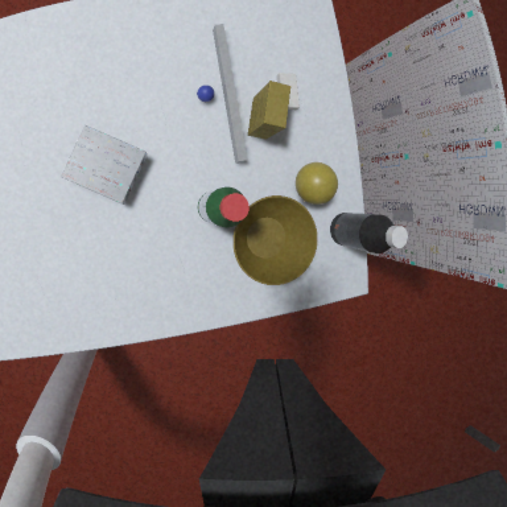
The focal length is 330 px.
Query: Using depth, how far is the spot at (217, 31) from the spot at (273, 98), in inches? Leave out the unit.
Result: 6.3
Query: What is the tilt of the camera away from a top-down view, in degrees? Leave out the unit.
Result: 18
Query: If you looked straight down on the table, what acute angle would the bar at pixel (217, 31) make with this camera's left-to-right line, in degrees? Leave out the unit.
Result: 80
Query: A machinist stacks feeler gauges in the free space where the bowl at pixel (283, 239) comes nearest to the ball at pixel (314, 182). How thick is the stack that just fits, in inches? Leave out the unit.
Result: 0.7
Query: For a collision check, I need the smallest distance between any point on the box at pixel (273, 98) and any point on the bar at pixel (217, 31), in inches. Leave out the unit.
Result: 0.5
